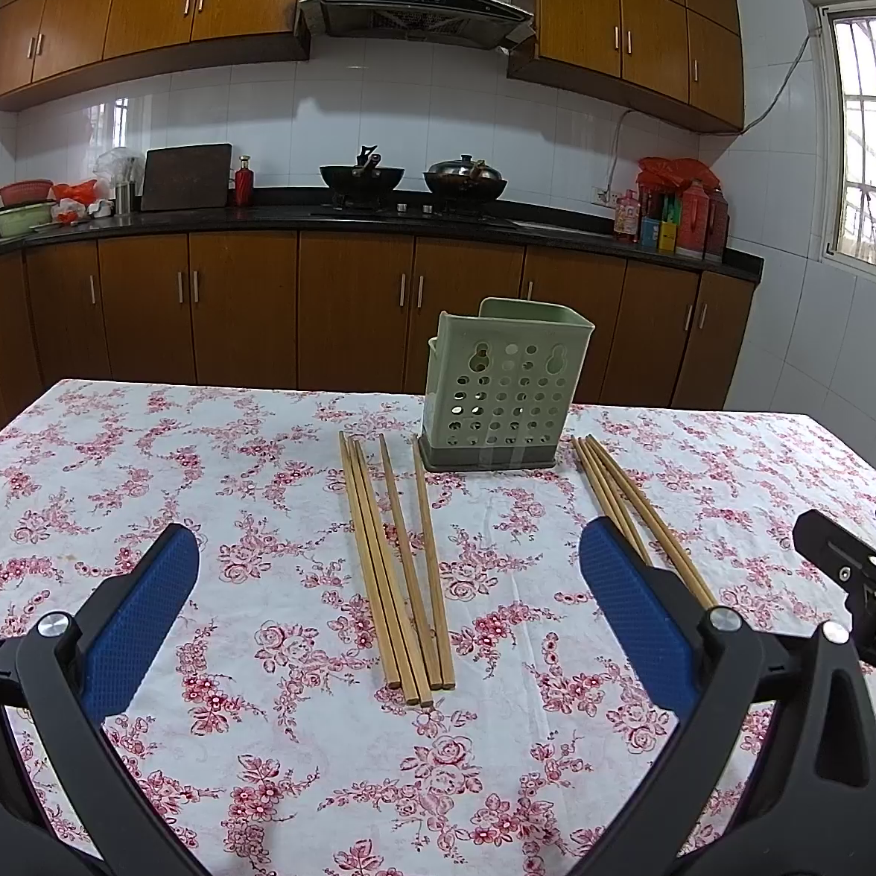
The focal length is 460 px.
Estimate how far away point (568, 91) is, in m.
1.687
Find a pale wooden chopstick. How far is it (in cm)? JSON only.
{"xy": [678, 556], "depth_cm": 29.3}
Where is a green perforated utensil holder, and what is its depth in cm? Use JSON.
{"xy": [504, 368], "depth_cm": 36.5}
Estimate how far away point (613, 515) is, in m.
0.343
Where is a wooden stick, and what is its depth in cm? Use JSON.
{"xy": [389, 472], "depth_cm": 39.0}
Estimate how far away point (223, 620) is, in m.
0.236
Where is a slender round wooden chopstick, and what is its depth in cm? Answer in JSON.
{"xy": [347, 462], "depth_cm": 39.8}
